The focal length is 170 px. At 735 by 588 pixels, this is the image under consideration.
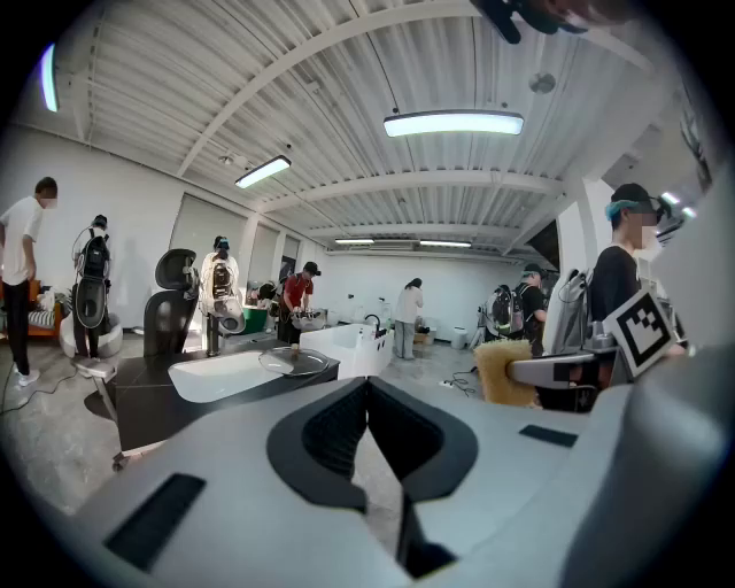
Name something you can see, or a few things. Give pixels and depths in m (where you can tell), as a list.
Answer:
- scrubber (501, 368): 0.172 m
- glass pot lid (293, 360)

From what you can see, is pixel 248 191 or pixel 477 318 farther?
pixel 477 318

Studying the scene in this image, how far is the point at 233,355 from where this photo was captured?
2.037 feet

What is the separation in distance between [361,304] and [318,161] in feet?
13.312

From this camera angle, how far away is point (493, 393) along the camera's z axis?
17.3 cm

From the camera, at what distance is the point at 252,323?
9.891 feet

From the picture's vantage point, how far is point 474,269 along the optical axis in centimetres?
436.9

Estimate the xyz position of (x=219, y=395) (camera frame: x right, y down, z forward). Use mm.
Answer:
(-424, 303, 362)

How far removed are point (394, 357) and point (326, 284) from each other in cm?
368.1

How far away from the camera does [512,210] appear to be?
237.6 cm

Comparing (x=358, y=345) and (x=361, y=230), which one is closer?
(x=358, y=345)

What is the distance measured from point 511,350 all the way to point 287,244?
16.917ft

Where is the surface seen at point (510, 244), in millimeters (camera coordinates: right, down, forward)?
(3270, -1069, 3209)

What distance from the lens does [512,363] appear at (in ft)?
0.538

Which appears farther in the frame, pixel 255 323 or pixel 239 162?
pixel 255 323

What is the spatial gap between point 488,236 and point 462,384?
2.982 m

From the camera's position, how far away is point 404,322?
294.6 centimetres

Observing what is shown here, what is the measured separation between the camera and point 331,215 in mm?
3796
